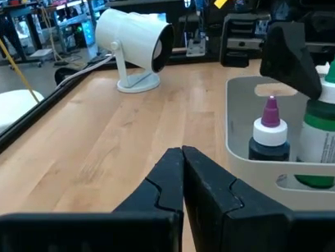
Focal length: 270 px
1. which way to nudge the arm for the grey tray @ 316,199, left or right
I'm going with right.
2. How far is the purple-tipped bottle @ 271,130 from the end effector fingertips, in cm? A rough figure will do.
It measures 15 centimetres.
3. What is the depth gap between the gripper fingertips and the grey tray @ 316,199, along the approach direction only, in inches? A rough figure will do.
It's 4 inches.
